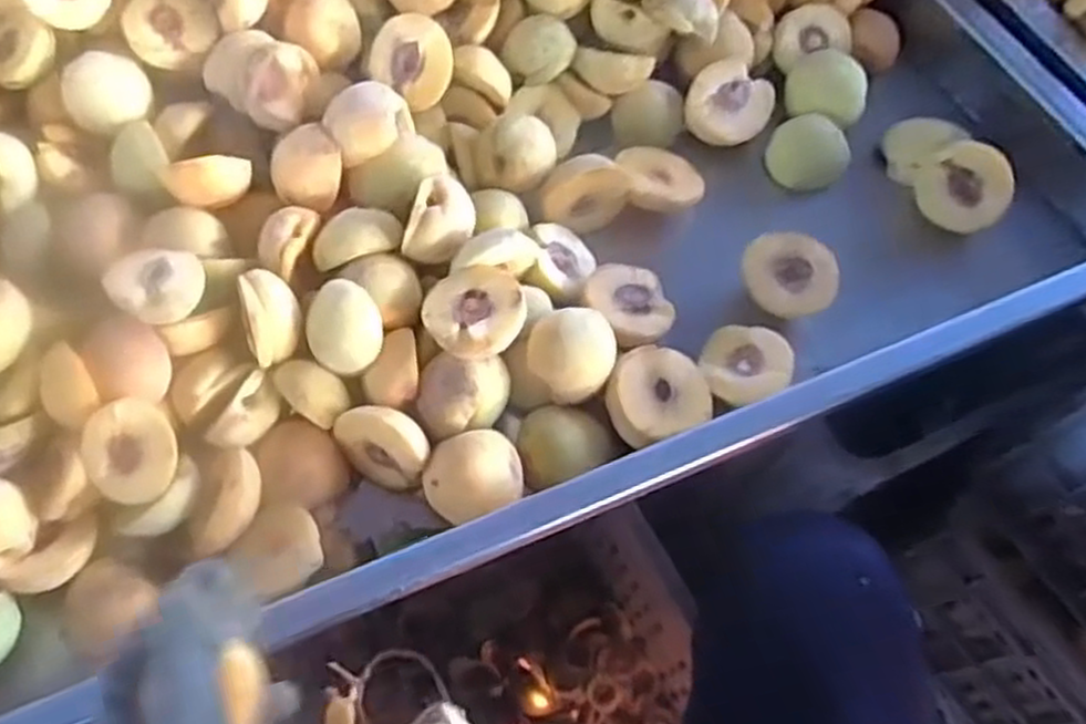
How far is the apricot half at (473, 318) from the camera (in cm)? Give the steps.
Edge pixels: (420, 312), (526, 312)
Actual size ≈ 6.4 cm
Apparent size = 526 - 420 = 106 px
Focal length ≈ 830 px
Distance from the camera = focal length · actual size / apparent size = 830 · 6.4 / 106 = 50.1 cm
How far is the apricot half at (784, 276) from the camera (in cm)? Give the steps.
Edge pixels: (740, 276), (840, 276)
Actual size ≈ 6.9 cm
Apparent size = 840 - 740 = 100 px
Distance from the camera = focal length · actual size / apparent size = 830 · 6.9 / 100 = 57.3 cm
